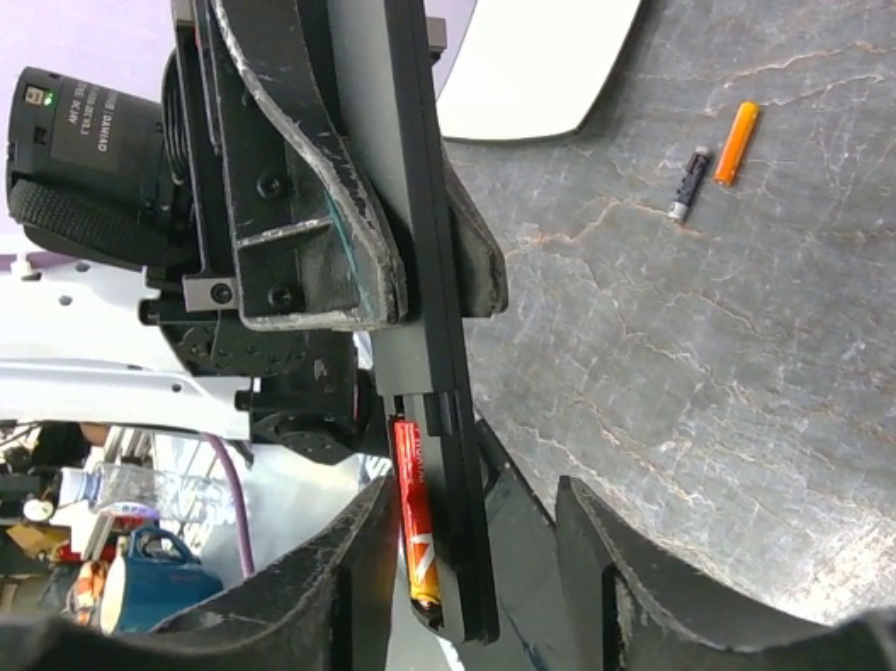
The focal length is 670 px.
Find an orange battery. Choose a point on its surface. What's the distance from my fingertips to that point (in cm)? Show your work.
Where the fingertips would meet: pixel (474, 490), depth: about 14.9 cm
Orange battery: pixel (747, 118), depth: about 35.0 cm
Ahead = object depth - fingertip depth = 35.0 - 14.9 = 20.1 cm
Right of the fingertips: about 14.1 cm
Down from the fingertips: about -17.3 cm
Straight-line distance = sqrt(ahead^2 + right^2 + down^2) = sqrt(20.1^2 + 14.1^2 + (-17.3)^2) = 30.0 cm
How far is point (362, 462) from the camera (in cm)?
59.1
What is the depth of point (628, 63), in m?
0.437
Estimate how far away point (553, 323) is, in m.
0.443
